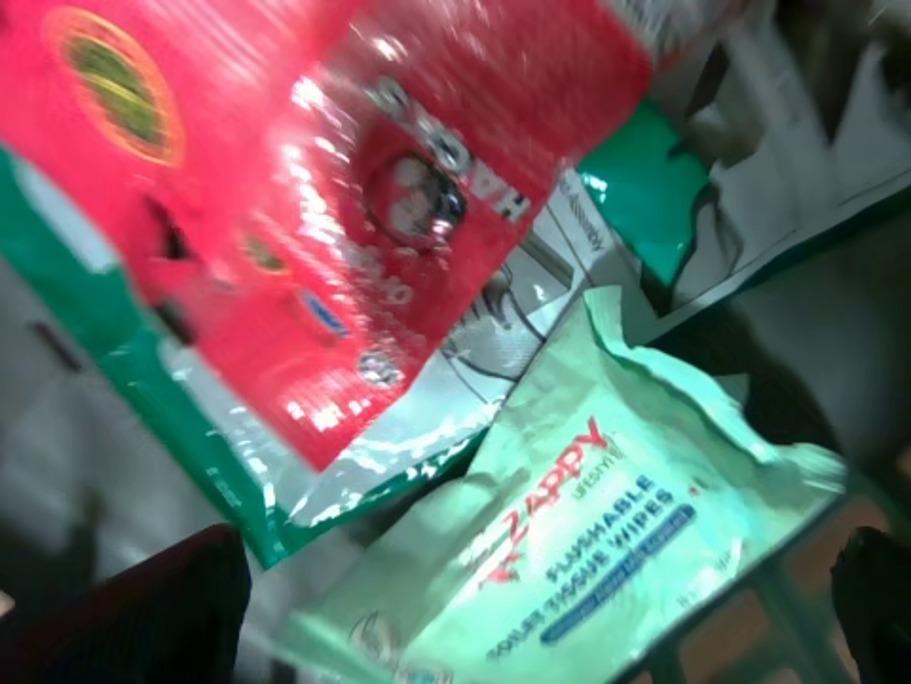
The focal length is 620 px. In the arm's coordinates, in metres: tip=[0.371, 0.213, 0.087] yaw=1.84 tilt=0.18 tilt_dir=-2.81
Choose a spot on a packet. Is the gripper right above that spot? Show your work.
Packet: at (627, 496)
Where the gripper would land: (534, 441)
Offset right in the image ≈ 0.020 m
Offset up in the image ≈ -0.010 m
Image right, in the arm's axes = (cos(yaw), sin(yaw)) = (cos(1.84), sin(1.84)) = (-0.266, 0.964)
Image up, in the arm's axes = (-sin(yaw), cos(yaw)) = (-0.964, -0.266)
Move = offset right × image right + offset up × image up = 0.020 × (-0.266, 0.964) + (-0.010) × (-0.964, -0.266) = (0.004, 0.022) m
New position = tip + move = (0.371, 0.213) + (0.004, 0.022) = (0.375, 0.235) m
Distance to move = √(0.004² + 0.022²) = 0.022 m
Lined up (within 0.02 m)? 0.022 ≥ 0.02, so no
